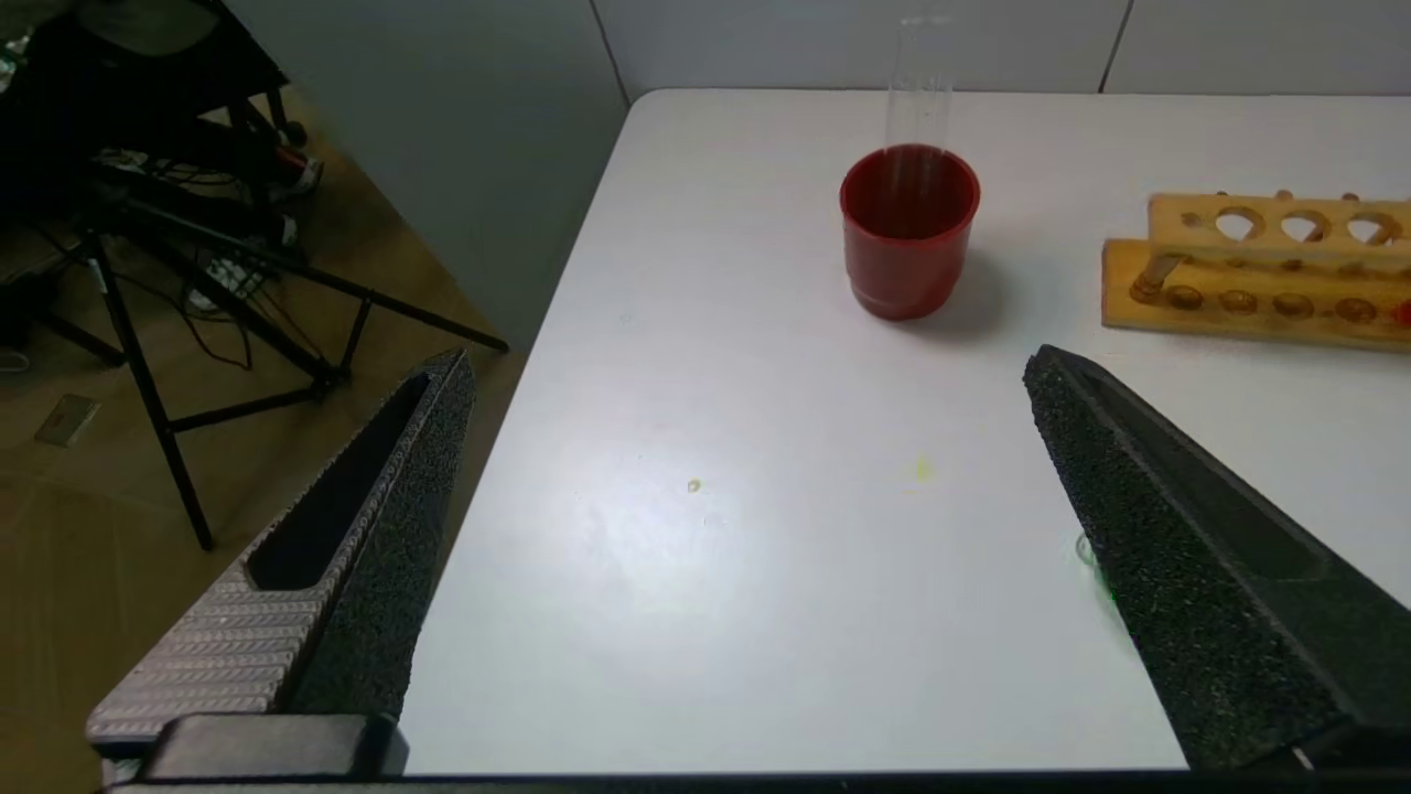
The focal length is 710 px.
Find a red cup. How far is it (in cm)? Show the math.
Position in the image: (904, 222)
Opposite edges: (909, 145), (909, 318)
Span in pixels = 318 − 145 = 173 px
True span ≈ 10.9 cm
Distance from the camera = focal length × true span ÷ span in pixels = 710 × 10.9 ÷ 173 = 44.7 cm
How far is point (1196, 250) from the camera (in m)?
0.380
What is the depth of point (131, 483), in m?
1.602
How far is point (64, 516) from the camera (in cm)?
159.4
